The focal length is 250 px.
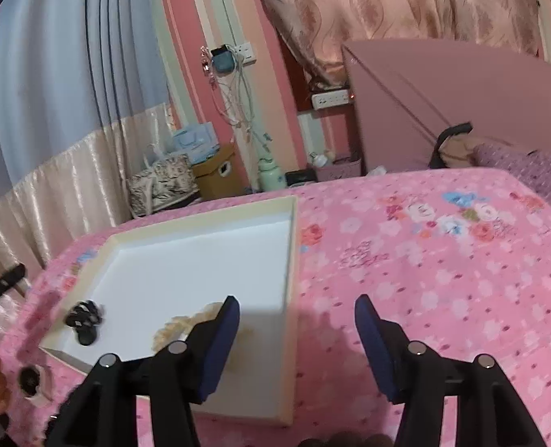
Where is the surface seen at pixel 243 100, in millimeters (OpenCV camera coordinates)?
(-139, -512, 949)

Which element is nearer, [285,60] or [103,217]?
[103,217]

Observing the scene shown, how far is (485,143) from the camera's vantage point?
1.978 feet

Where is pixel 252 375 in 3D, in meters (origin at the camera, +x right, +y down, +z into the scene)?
(-0.019, 0.111, 0.160)

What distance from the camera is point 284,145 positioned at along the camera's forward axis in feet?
3.389

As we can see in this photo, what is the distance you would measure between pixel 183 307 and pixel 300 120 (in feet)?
2.985

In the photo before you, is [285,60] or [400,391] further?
[285,60]

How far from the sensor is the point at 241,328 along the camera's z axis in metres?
0.200

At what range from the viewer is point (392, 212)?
0.837 feet

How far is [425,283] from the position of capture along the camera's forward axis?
0.172 metres

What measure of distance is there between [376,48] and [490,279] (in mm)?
895

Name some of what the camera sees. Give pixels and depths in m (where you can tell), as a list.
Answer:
- scrunchie (181, 324): 0.183 m
- clip (86, 318)

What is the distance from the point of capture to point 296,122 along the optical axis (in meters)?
0.973

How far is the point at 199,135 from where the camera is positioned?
39.28 inches

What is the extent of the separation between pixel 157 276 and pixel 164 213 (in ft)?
0.612

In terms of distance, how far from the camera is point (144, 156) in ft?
2.839

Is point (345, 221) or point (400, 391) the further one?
point (345, 221)

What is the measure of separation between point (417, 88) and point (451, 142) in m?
0.236
